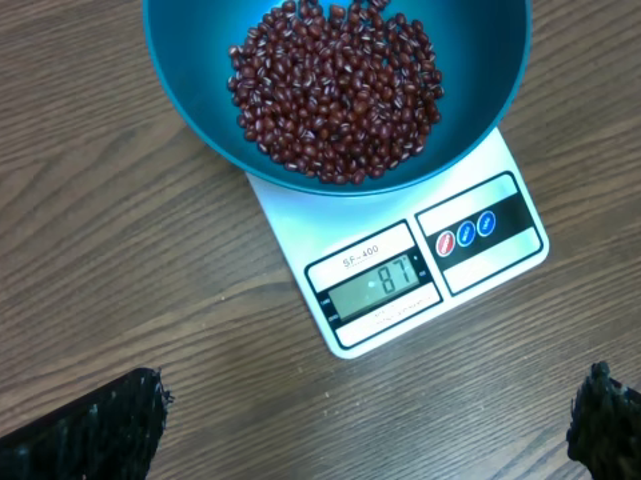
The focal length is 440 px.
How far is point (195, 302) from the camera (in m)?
0.266
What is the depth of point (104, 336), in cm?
25.9
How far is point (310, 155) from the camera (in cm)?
23.0
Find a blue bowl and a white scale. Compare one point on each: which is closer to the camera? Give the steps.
Blue bowl: at (477, 31), depth ≈ 23.1 cm
White scale: at (394, 254), depth ≈ 26.0 cm
Compare the depths: 23.1 < 26.0
Closer to the camera: blue bowl
